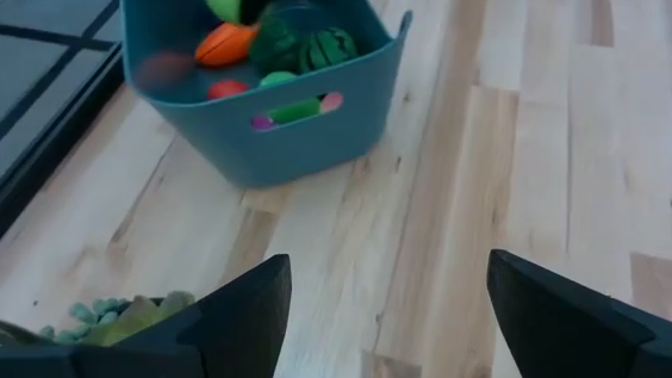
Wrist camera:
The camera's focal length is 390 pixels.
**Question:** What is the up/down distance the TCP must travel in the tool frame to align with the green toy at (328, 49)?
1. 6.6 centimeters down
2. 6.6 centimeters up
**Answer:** 2.

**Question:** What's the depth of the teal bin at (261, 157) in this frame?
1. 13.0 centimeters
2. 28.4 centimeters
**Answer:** 2.

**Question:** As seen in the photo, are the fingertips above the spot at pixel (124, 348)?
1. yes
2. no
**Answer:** 1.

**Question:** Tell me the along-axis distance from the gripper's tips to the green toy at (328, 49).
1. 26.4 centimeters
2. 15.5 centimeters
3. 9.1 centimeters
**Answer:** 1.

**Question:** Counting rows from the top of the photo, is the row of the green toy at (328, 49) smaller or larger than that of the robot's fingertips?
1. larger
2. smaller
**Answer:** 2.

